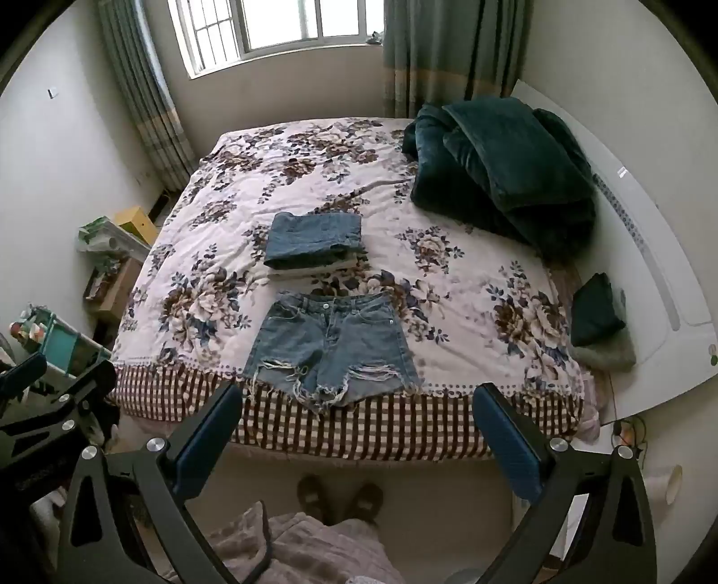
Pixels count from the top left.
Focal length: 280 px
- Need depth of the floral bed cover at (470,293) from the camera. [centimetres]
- Somewhere near 83 centimetres.
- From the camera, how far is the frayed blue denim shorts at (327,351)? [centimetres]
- Its depth is about 73 centimetres.
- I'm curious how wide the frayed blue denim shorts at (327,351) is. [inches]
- 18 inches wide.
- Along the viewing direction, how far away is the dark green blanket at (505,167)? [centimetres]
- Roughly 76 centimetres from the viewpoint.
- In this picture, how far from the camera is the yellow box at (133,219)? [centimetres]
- I'd estimate 134 centimetres.
